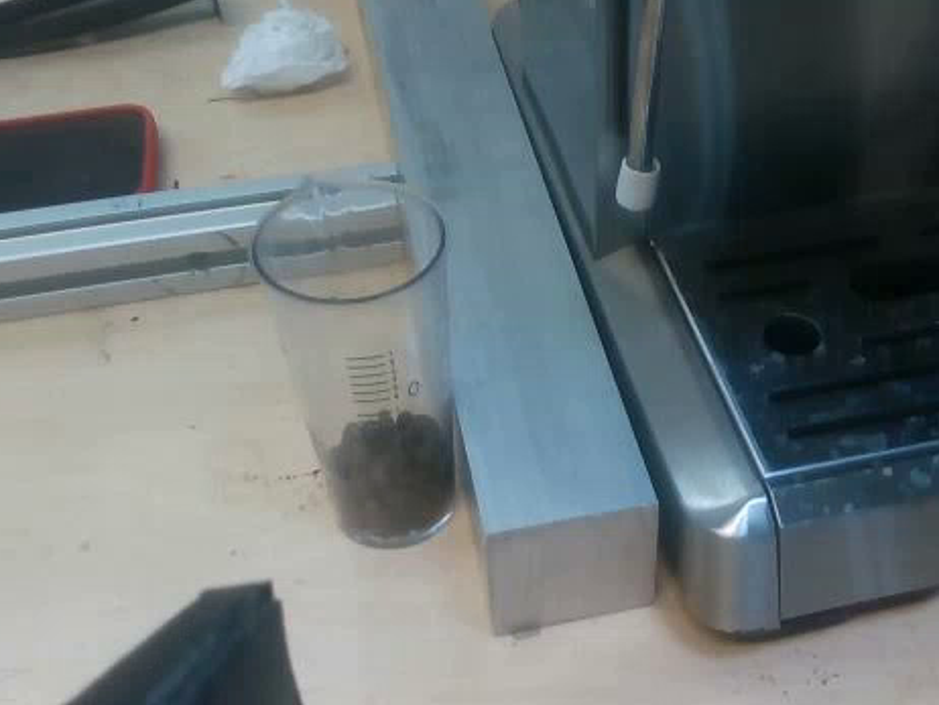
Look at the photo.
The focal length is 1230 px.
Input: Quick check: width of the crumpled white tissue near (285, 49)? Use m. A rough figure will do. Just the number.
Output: 0.05
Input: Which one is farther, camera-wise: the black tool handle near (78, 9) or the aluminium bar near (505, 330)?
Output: black tool handle
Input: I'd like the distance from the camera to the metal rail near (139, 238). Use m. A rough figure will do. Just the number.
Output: 0.46
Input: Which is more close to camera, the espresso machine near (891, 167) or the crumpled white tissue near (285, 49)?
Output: espresso machine
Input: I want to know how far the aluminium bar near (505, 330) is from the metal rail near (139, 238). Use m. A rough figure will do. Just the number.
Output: 0.16
